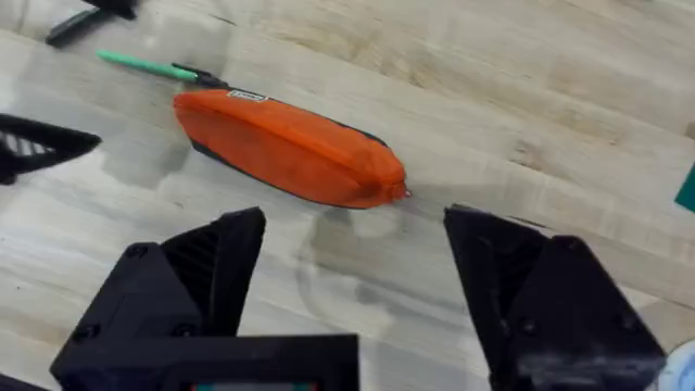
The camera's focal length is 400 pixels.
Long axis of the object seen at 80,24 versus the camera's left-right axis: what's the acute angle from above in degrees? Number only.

31

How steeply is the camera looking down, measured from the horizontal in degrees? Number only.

90

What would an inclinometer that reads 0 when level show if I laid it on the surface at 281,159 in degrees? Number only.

51

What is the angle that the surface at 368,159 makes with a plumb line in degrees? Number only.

40

